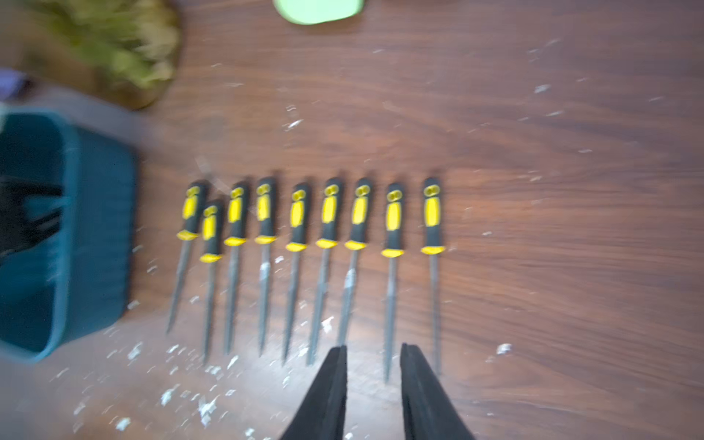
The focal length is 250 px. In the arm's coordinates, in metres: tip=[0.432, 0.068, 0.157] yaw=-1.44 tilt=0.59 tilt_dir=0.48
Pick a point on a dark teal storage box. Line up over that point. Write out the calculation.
Dark teal storage box: at (72, 281)
Spot straight below the gripper: (394, 293)
Gap right in the image: about -0.338 m
Gap up in the image: about 0.002 m
Image right, in the arm's axes = (cos(yaw), sin(yaw)) = (cos(-1.44), sin(-1.44)) = (0.130, -0.991)
Image up, in the arm's axes = (-sin(yaw), cos(yaw)) = (0.991, 0.130)
Move = gap right * image right + gap up * image up = -0.338 * (0.130, -0.991) + 0.002 * (0.991, 0.130) = (-0.042, 0.335) m
New position = tip + move = (0.432, 0.068) + (-0.042, 0.335) = (0.390, 0.403) m
Length of the move = sqrt((-0.042)^2 + 0.335^2) = 0.338 m
Lined up before moving (within 0.02 m)? 0.338 >= 0.02, so no
